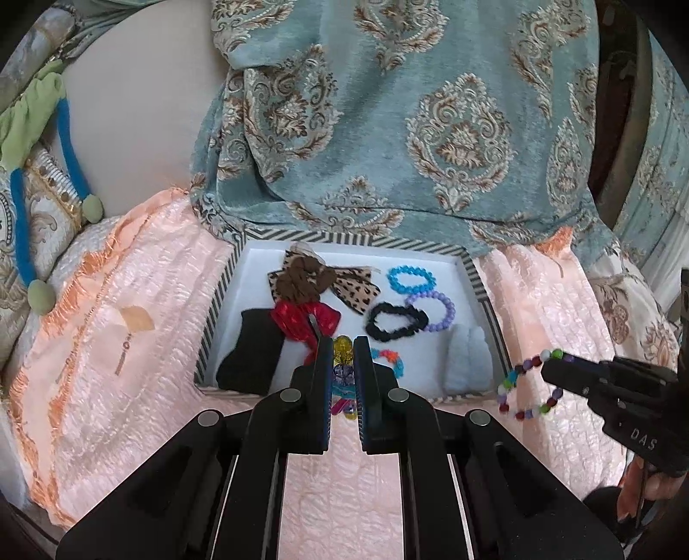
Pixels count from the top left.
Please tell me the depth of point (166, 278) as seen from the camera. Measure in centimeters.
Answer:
Approx. 32.3cm
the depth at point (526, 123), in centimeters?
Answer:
Approx. 32.4cm
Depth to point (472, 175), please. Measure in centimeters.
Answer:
Approx. 40.6cm
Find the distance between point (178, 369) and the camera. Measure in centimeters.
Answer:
Approx. 22.2cm
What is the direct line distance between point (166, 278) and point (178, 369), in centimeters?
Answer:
Approx. 16.2cm
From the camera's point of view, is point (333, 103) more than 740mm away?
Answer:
No
